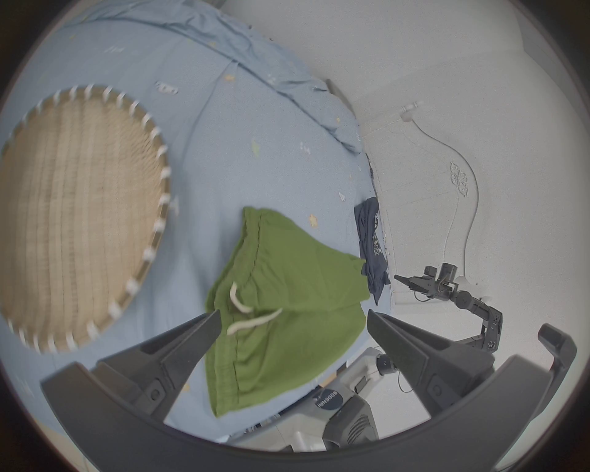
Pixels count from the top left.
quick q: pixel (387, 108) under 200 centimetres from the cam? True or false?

true

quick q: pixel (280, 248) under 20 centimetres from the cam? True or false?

false

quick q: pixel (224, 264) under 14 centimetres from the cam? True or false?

false

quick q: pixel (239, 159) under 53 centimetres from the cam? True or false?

true

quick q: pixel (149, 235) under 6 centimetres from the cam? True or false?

false

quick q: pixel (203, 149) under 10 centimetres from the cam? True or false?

false

